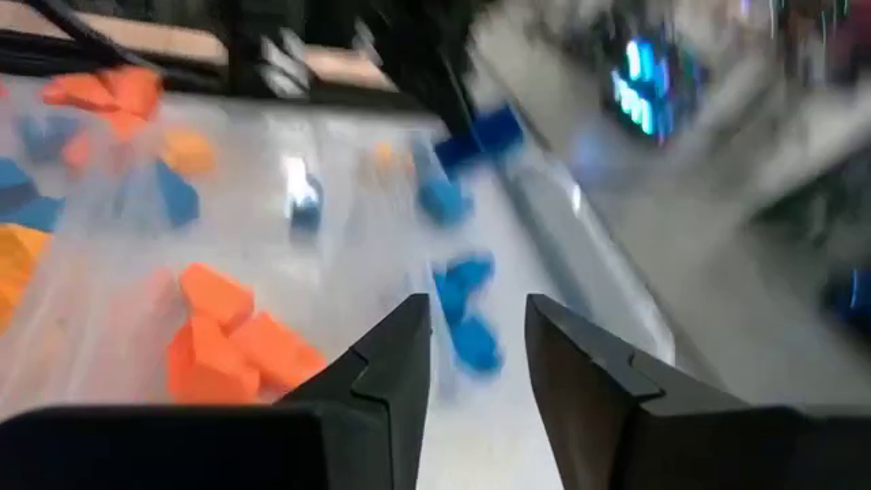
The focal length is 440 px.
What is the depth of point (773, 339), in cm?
200.6
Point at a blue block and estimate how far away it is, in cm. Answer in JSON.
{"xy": [180, 195], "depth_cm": 47.3}
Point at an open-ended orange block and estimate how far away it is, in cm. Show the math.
Location: (212, 379)
Edges: (168, 359), (242, 359)
Apparent span = 242 - 168 = 74 px
Real span ≈ 5.5 cm
Distance = focal length * real span / apparent span = 440 * 5.5 / 74 = 32.7 cm
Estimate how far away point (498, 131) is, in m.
0.362
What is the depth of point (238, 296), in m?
0.390
